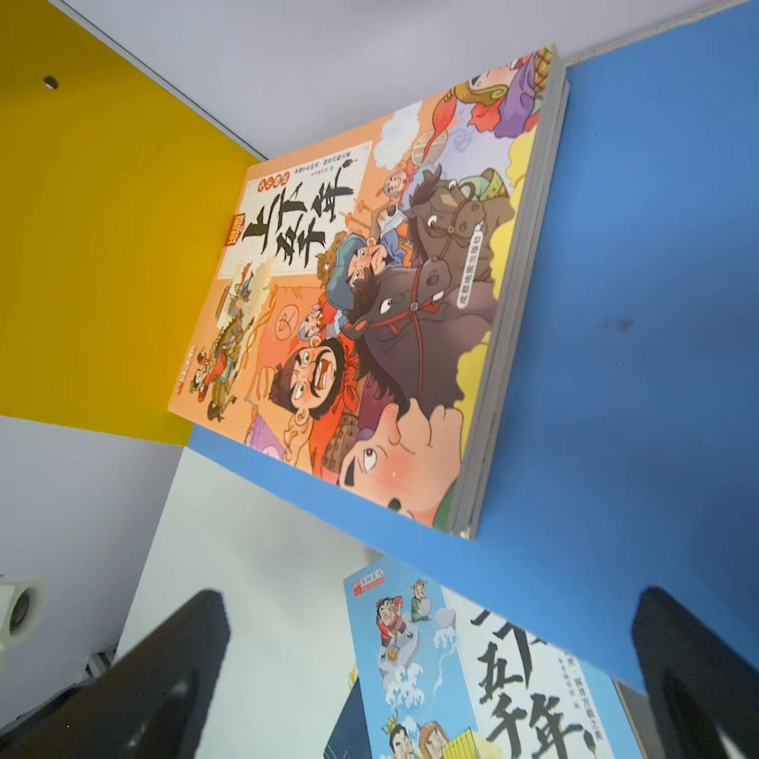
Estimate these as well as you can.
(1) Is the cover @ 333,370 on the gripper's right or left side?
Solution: Left
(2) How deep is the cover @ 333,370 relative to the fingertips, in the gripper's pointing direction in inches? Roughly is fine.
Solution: About 4 inches
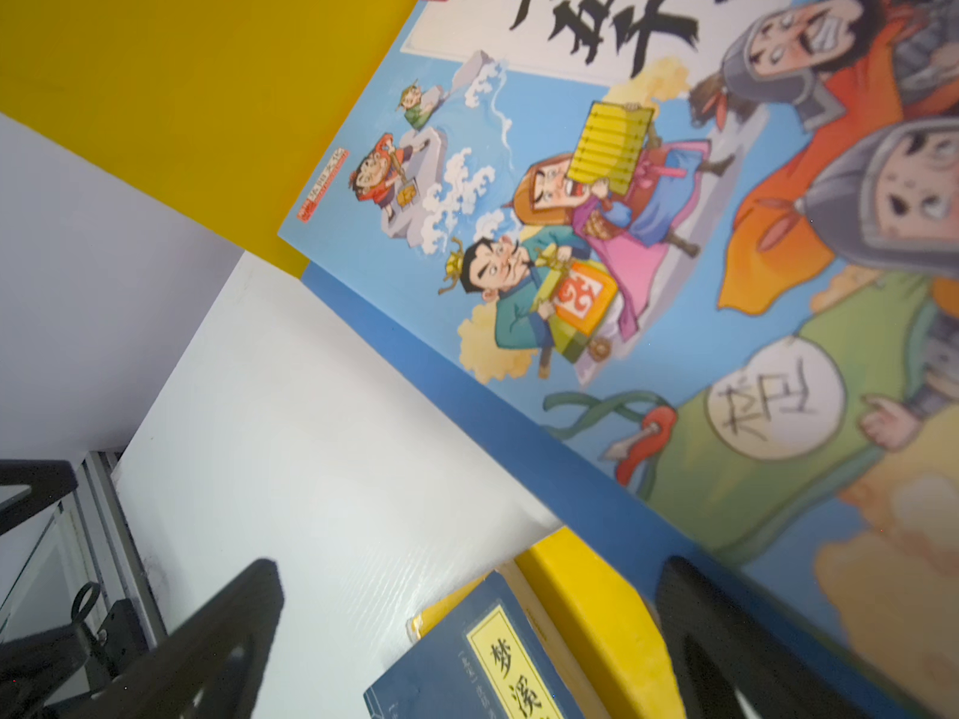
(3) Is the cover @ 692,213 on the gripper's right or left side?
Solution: Right
